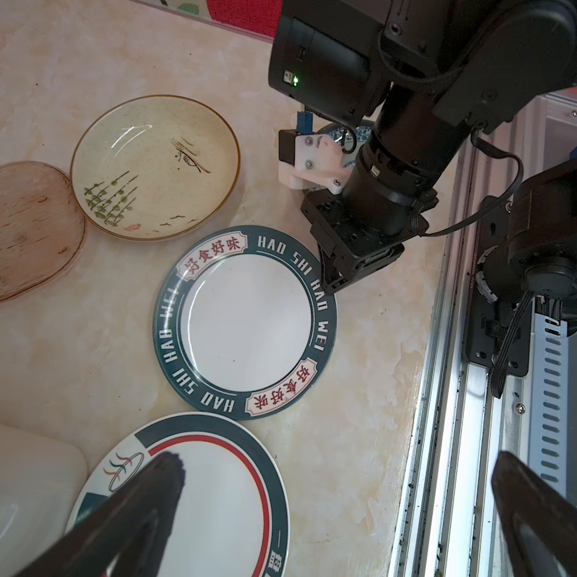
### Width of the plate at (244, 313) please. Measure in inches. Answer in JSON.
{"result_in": 7.4}

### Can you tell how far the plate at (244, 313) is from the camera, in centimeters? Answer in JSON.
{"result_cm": 34.5}

